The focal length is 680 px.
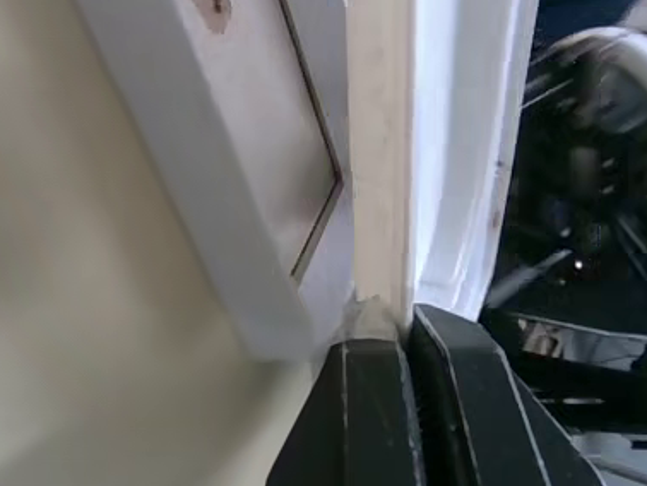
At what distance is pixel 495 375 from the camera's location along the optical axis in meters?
0.07

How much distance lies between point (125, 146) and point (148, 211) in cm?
1.3

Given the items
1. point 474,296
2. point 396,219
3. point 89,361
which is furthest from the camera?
point 474,296

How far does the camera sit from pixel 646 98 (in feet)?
0.71

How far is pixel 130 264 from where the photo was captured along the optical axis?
4.87 inches

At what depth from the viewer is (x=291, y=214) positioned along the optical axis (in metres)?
0.18

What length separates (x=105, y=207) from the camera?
0.12 metres

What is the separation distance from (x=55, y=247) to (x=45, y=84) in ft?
0.09

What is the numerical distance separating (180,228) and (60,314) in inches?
1.31

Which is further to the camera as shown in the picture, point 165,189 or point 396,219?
point 165,189

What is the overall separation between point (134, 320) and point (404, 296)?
60mm

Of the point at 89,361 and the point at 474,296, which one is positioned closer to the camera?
the point at 89,361

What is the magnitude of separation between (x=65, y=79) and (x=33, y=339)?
0.140ft

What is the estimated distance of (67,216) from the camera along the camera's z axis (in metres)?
0.11

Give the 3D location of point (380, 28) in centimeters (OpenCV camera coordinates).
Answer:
(0.6, -2.2, 7.1)

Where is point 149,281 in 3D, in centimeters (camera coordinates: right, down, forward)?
(-3.3, 0.7, 12.8)

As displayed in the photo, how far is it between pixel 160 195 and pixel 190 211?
0.048 feet

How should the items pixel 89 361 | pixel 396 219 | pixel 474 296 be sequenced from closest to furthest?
pixel 396 219, pixel 89 361, pixel 474 296

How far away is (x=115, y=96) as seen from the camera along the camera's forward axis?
125 millimetres

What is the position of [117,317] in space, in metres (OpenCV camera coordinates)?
(-0.037, 0.013, 0.120)

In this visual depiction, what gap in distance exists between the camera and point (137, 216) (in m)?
0.12

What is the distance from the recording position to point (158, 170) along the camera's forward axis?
0.452 ft
